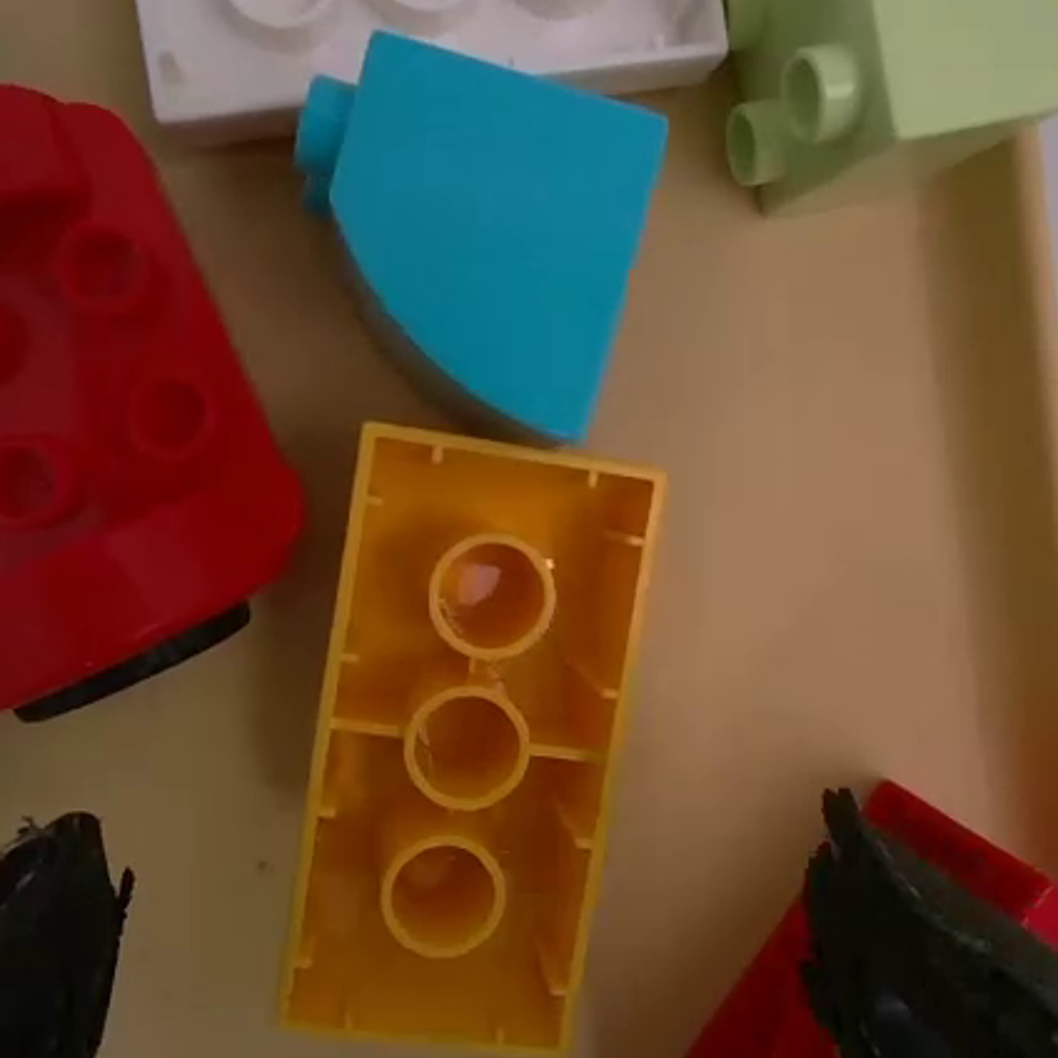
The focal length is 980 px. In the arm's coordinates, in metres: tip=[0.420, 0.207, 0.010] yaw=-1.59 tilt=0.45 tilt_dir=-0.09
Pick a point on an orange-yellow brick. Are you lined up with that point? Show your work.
Orange-yellow brick: pixel (467, 747)
Going straight down, the gripper lands at: (452, 839)
Gap right in the picture ≈ 0.002 m
Gap up in the picture ≈ 0.009 m
Picture right, in the arm's axes = (cos(yaw), sin(yaw)) = (cos(-1.59), sin(-1.59)) = (-0.019, -1.000)
Picture up, in the arm's axes = (-sin(yaw), cos(yaw)) = (1.000, -0.019)
Move = gap right × picture right + gap up × picture up = 0.002 × (-0.019, -1.000) + 0.009 × (1.000, -0.019) = (0.009, -0.002) m
Goal = tip + move = (0.420, 0.207) + (0.009, -0.002) = (0.429, 0.205) m
Length of the move = √(0.009² + (-0.002)²) = 0.009 m
Lined up (within 0.02 m)? 0.009 < 0.02, so yes
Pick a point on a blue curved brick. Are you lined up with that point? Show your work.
Blue curved brick: pixel (505, 220)
Going straight down, the gripper lands at: (452, 839)
Gap right in the picture ≈ 0.006 m
Gap up in the picture ≈ 0.063 m
Picture right, in the arm's axes = (cos(yaw), sin(yaw)) = (cos(-1.59), sin(-1.59)) = (-0.019, -1.000)
Picture up, in the arm's axes = (-sin(yaw), cos(yaw)) = (1.000, -0.019)
Move = gap right × picture right + gap up × picture up = 0.006 × (-0.019, -1.000) + 0.063 × (1.000, -0.019) = (0.063, -0.007) m
Goal = tip + move = (0.420, 0.207) + (0.063, -0.007) = (0.483, 0.200) m
Length of the move = √(0.063² + (-0.007)²) = 0.063 m
Lined up (within 0.02 m)? 0.063 ≥ 0.02, so no
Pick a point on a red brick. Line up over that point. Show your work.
Red brick: pixel (754, 1009)
Going straight down, the gripper lands at: (452, 839)
Gap right in the picture ≈ 0.041 m
Gap up in the picture ≈ -0.030 m
Picture right, in the arm's axes = (cos(yaw), sin(yaw)) = (cos(-1.59), sin(-1.59)) = (-0.019, -1.000)
Picture up, in the arm's axes = (-sin(yaw), cos(yaw)) = (1.000, -0.019)
Move = gap right × picture right + gap up × picture up = 0.041 × (-0.019, -1.000) + (-0.030) × (1.000, -0.019) = (-0.031, -0.040) m
Goal = tip + move = (0.420, 0.207) + (-0.031, -0.040) = (0.389, 0.167) m
Length of the move = √((-0.031)² + (-0.040)²) = 0.051 m
Lined up before moving (within 0.02 m)? 0.051 ≥ 0.02, so no
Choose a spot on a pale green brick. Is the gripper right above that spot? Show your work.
Pale green brick: pixel (929, 38)
Going straight down, the gripper lands at: (452, 839)
Gap right in the picture ≈ 0.048 m
Gap up in the picture ≈ 0.082 m
Picture right, in the arm's axes = (cos(yaw), sin(yaw)) = (cos(-1.59), sin(-1.59)) = (-0.019, -1.000)
Picture up, in the arm's axes = (-sin(yaw), cos(yaw)) = (1.000, -0.019)
Move = gap right × picture right + gap up × picture up = 0.048 × (-0.019, -1.000) + 0.082 × (1.000, -0.019) = (0.081, -0.050) m
Goal = tip + move = (0.420, 0.207) + (0.081, -0.050) = (0.501, 0.157) m
Length of the move = √(0.081² + (-0.050)²) = 0.095 m
Lined up (within 0.02 m)? 0.095 ≥ 0.02, so no
